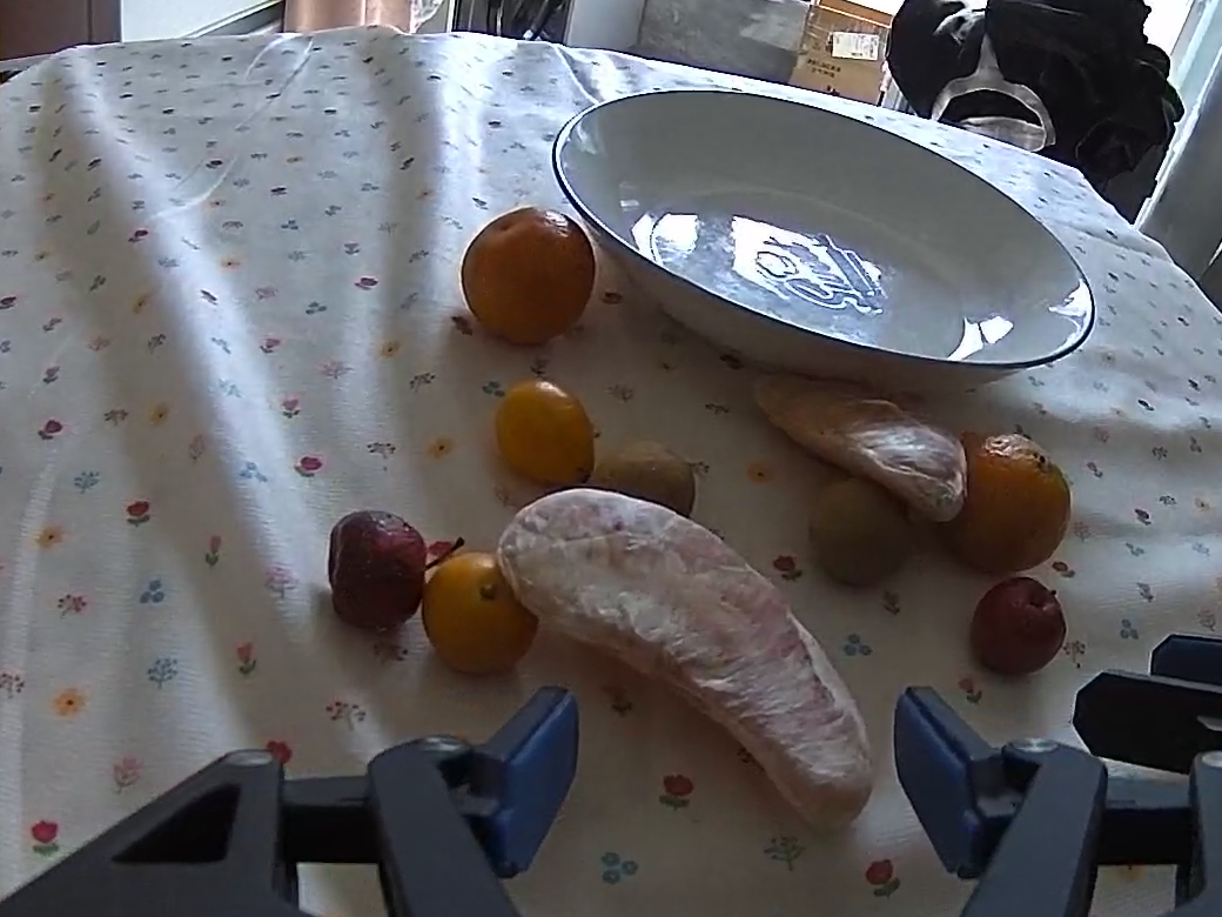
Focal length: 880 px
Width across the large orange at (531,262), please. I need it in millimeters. 40
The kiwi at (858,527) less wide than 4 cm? Yes.
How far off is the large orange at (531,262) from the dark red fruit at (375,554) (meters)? 0.111
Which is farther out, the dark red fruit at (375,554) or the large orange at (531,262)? large orange
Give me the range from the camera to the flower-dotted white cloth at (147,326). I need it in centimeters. 21.2
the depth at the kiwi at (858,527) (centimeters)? 21.4
